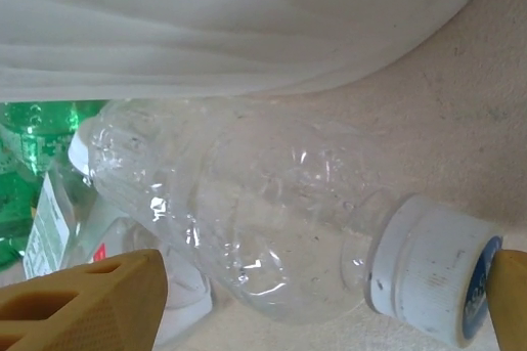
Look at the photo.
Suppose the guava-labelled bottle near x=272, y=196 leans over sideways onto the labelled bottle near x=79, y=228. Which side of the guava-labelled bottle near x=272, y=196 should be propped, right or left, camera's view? Left.
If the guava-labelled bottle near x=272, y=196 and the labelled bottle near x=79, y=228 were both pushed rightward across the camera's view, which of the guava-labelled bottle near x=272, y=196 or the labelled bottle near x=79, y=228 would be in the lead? The guava-labelled bottle.
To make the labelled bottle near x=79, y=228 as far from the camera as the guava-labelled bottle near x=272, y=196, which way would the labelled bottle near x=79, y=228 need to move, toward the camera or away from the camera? Toward the camera.
